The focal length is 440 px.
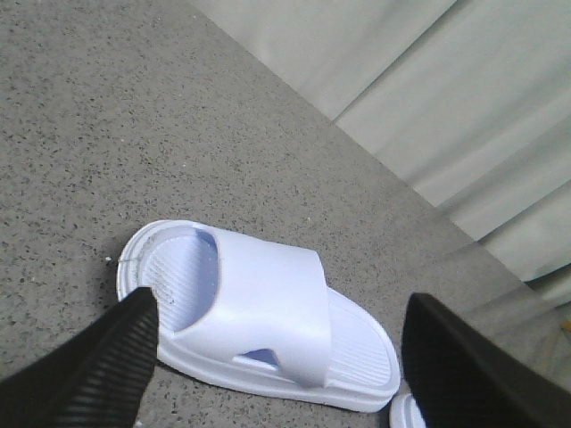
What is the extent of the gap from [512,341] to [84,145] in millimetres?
639

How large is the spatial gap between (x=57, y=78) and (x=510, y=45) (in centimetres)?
55.6

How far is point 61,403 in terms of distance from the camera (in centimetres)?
6.5

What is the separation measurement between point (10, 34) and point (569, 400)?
0.36 meters

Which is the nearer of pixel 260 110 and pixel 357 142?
pixel 260 110

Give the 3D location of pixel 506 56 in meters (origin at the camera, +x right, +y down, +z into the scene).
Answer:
(0.300, -0.190, 0.605)

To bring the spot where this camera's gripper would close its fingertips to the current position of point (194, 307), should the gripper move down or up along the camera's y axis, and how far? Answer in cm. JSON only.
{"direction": "down", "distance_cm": 3.0}

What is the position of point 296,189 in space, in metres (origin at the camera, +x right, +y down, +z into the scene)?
(0.011, -0.007, 0.454)

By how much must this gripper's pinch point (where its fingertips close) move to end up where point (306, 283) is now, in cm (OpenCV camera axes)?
(1.3, 2.2, 16.3)

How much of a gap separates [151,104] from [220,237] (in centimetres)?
15.2

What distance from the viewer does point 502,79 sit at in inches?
24.53

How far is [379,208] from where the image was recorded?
58.1 cm

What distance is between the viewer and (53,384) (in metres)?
0.07

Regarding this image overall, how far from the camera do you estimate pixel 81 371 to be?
7.4 centimetres

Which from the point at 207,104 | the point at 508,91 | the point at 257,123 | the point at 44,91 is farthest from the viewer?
the point at 508,91

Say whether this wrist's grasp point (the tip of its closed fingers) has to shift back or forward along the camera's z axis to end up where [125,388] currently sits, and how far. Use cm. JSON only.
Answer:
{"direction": "back", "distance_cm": 2.7}

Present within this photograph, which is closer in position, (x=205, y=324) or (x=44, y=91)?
(x=205, y=324)

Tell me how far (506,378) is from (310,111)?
1.788ft

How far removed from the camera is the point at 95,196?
0.898 ft

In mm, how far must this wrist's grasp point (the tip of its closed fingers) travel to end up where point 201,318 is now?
126

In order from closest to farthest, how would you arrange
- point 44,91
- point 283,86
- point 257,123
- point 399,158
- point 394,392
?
point 44,91, point 394,392, point 257,123, point 283,86, point 399,158

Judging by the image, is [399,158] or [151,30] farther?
[399,158]

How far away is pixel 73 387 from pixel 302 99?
564 mm

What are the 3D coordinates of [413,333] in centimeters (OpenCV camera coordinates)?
(3.1, 3.4, 10.8)

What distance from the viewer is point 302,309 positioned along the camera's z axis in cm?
26.5

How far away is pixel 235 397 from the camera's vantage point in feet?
0.87

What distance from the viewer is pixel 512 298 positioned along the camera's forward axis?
77.1cm
